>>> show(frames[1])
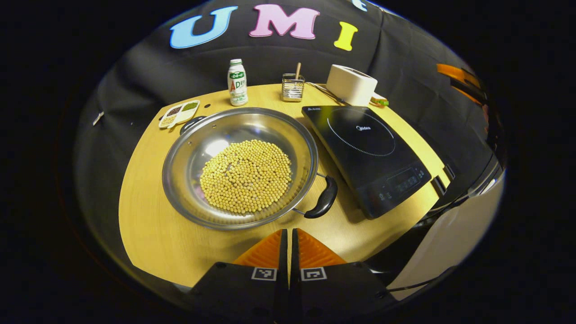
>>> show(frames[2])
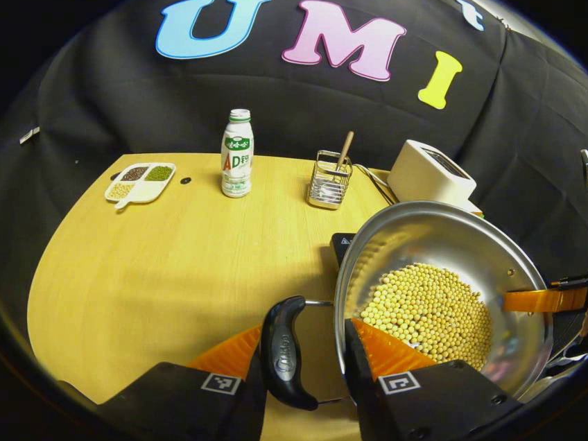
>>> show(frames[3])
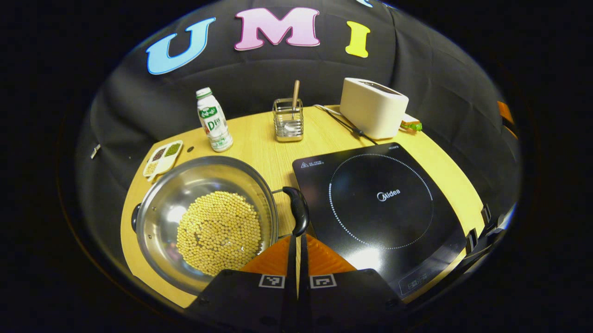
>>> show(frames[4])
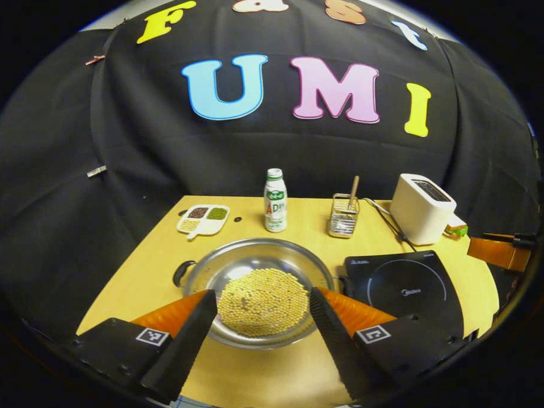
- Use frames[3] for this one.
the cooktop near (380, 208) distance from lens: 18 cm.
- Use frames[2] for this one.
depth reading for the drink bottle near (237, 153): 39 cm.
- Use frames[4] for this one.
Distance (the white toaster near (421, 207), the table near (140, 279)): 77 cm.
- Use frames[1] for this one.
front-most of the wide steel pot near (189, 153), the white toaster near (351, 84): The wide steel pot.
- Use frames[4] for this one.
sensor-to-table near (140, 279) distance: 36 cm.
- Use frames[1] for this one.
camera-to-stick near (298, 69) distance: 44 cm.
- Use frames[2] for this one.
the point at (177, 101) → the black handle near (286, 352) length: 71 cm.
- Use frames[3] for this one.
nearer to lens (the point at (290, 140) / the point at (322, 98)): The point at (290, 140).
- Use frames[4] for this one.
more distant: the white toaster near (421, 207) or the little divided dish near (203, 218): The little divided dish.
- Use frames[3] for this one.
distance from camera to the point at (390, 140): 37 cm.
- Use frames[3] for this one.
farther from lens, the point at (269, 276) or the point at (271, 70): The point at (271, 70).
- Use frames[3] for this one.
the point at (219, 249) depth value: 18 cm.
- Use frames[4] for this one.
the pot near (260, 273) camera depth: 41 cm.
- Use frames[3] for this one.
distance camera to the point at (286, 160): 34 cm.
